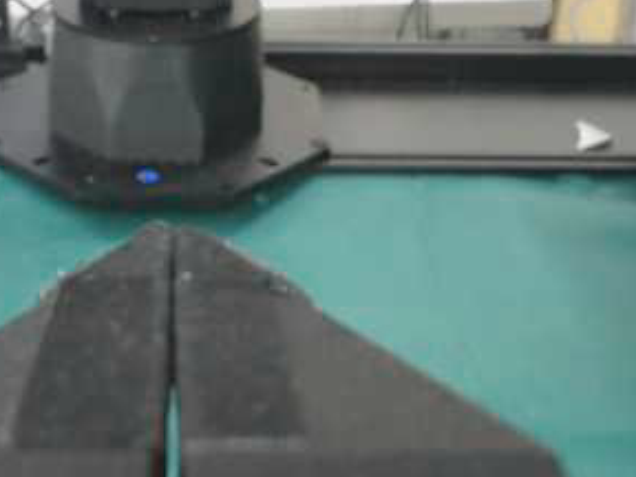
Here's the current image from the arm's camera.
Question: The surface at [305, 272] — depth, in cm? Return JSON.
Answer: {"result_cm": 74.3}

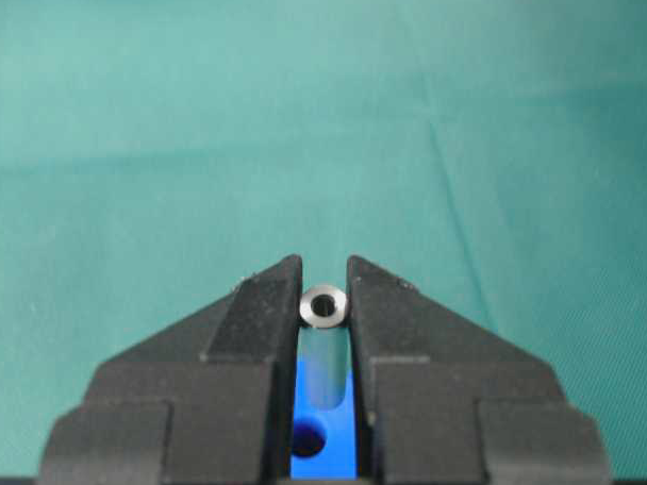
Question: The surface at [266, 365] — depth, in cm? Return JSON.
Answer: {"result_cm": 9.6}

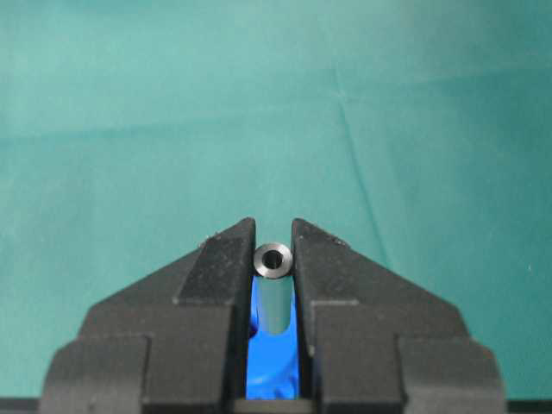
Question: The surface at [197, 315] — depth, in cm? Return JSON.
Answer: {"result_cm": 9.2}

